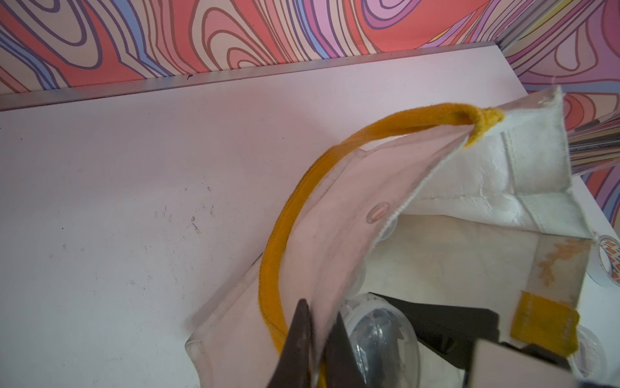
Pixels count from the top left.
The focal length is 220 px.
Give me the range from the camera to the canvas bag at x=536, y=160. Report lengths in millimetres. It's 162 millimetres away.
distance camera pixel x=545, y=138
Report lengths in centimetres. About 15.2 centimetres.
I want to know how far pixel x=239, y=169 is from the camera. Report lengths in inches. Around 13.0 inches.
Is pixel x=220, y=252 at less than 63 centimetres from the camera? yes
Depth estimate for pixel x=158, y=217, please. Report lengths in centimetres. Close to 28.5 centimetres.
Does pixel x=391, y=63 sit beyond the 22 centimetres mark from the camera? yes
